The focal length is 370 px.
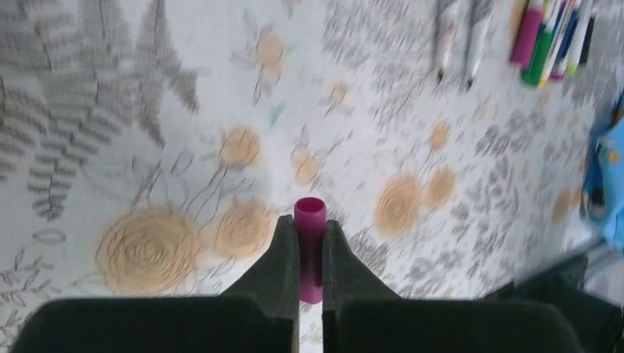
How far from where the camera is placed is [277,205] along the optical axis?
184 millimetres

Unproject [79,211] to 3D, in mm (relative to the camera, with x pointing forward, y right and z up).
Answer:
(136, -84, -13)

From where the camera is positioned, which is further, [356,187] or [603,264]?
[603,264]

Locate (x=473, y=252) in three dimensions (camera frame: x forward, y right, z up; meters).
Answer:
(0.304, 0.134, -0.063)

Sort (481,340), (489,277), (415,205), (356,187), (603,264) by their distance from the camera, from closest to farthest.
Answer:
(481,340) < (356,187) < (415,205) < (489,277) < (603,264)

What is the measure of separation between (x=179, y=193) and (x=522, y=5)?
0.265 meters

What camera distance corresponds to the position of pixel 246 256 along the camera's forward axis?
0.181m

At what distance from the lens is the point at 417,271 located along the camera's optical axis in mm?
265

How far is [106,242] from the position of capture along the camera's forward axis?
14.4cm

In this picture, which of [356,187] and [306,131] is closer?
[306,131]

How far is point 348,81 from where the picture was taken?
0.627 feet

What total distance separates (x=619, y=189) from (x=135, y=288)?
46.3cm

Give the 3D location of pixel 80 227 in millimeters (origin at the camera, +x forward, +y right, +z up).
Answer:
(138, -85, -19)

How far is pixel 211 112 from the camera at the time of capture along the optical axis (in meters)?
0.155

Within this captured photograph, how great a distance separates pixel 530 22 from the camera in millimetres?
259

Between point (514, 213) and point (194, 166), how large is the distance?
29.0cm

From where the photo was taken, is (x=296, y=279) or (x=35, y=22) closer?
(x=296, y=279)

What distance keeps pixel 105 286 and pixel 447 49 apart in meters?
0.210

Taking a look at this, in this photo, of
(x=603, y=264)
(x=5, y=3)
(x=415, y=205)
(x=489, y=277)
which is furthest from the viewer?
(x=603, y=264)

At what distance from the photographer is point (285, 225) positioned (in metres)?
0.133

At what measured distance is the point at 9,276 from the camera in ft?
0.424

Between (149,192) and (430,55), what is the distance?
6.78 inches

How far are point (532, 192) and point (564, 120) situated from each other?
0.076 metres
